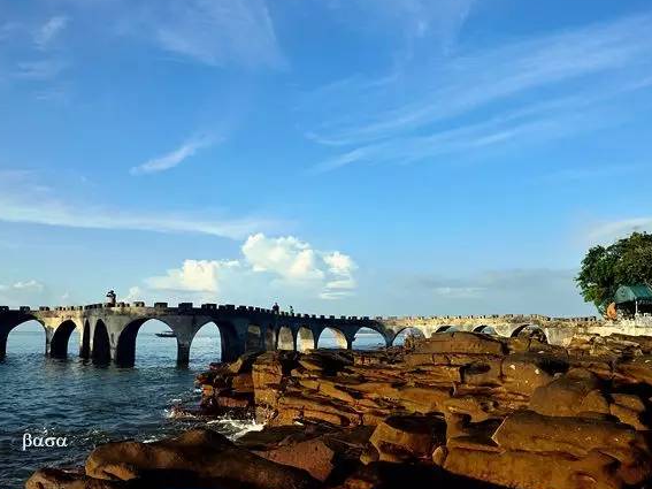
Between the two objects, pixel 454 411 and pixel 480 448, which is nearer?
pixel 480 448

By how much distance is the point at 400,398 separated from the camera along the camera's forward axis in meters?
23.4

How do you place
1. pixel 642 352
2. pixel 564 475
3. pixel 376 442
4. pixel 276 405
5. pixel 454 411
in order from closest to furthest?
pixel 564 475 → pixel 376 442 → pixel 454 411 → pixel 276 405 → pixel 642 352

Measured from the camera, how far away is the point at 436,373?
83.4 ft

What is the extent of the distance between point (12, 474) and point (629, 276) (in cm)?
7593

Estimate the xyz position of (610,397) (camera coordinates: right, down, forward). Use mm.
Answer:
(7480, 4032, 13808)

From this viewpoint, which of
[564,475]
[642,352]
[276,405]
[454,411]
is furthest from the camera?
[642,352]

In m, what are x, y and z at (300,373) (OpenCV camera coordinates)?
(-1.47, 7.71, 32.73)

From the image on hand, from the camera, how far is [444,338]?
3163 centimetres

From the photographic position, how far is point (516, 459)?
36.3ft

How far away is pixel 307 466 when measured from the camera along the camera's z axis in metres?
12.2

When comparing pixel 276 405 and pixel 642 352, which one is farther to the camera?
pixel 642 352

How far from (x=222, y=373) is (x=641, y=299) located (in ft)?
187

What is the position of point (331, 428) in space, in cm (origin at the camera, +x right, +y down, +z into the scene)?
(26, 749, 2216)

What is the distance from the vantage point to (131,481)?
9479 millimetres

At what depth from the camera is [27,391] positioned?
48.2 metres

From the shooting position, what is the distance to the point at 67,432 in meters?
30.6

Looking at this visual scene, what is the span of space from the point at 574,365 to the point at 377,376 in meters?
9.78

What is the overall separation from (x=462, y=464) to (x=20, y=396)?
4371cm

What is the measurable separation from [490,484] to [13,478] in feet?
62.0

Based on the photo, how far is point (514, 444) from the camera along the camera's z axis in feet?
37.7

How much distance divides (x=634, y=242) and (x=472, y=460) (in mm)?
76220

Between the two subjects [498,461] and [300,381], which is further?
[300,381]
